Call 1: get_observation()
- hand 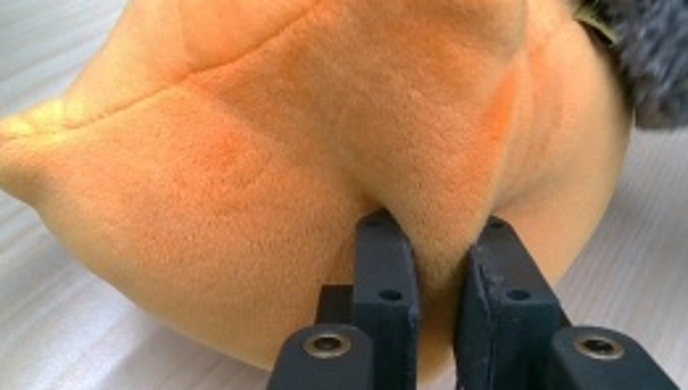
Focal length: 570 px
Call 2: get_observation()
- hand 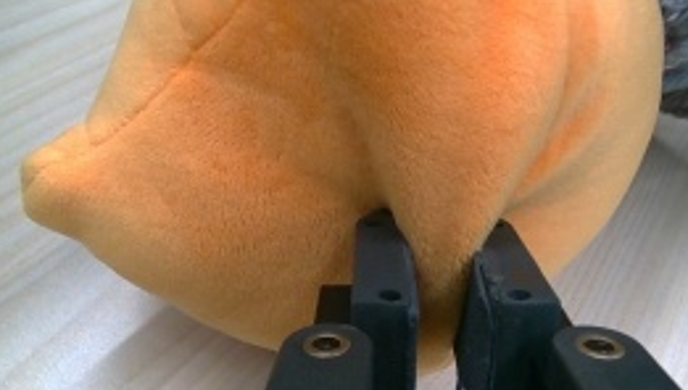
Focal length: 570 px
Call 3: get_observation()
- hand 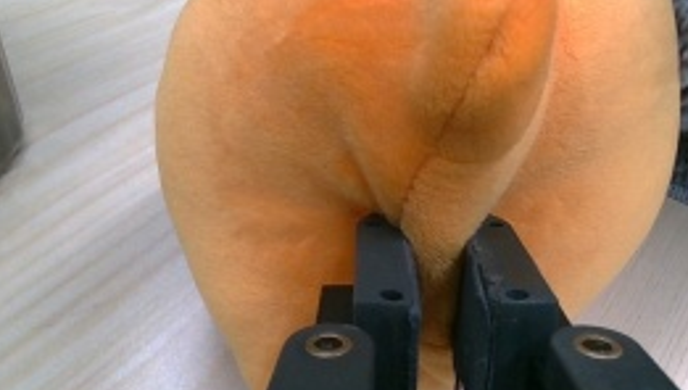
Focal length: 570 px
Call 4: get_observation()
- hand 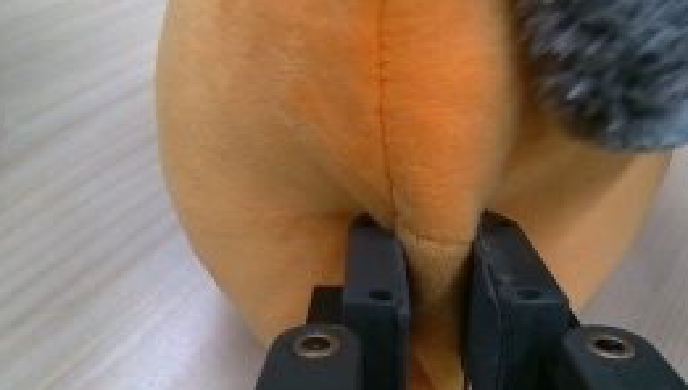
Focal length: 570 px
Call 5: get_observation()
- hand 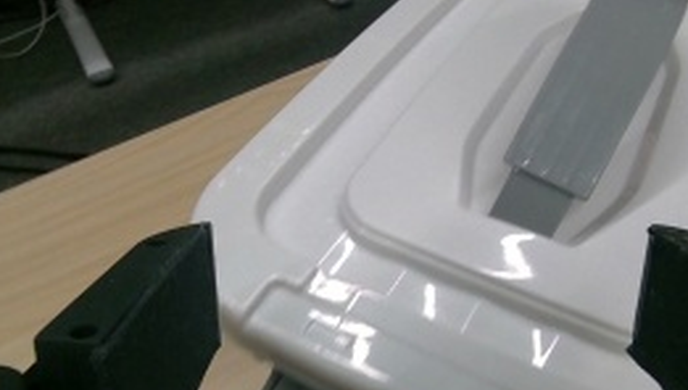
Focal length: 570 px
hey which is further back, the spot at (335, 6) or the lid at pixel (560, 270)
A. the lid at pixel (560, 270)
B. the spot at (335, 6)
B. the spot at (335, 6)

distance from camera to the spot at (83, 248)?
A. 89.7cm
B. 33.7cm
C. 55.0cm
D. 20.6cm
B. 33.7cm

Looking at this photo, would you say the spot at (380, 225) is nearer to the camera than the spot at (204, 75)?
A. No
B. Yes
B. Yes

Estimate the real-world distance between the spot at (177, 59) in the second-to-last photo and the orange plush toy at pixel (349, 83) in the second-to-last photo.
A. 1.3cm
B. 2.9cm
B. 2.9cm

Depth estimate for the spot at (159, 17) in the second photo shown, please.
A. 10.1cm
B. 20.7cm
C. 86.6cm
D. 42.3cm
A. 10.1cm

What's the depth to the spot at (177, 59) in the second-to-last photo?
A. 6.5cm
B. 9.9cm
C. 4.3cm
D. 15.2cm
B. 9.9cm

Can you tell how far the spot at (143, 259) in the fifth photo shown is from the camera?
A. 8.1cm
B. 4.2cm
A. 8.1cm

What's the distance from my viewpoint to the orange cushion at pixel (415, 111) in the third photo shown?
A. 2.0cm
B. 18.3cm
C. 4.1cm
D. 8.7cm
D. 8.7cm

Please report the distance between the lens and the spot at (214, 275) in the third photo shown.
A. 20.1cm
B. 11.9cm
B. 11.9cm

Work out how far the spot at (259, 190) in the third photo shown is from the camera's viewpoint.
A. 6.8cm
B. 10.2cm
B. 10.2cm

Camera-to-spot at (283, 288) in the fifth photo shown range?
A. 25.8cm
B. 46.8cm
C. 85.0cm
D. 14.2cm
D. 14.2cm

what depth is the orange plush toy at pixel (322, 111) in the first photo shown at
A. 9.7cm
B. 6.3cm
A. 9.7cm

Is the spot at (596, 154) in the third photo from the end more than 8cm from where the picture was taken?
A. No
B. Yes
B. Yes

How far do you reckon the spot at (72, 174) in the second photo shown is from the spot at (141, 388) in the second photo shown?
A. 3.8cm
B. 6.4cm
B. 6.4cm

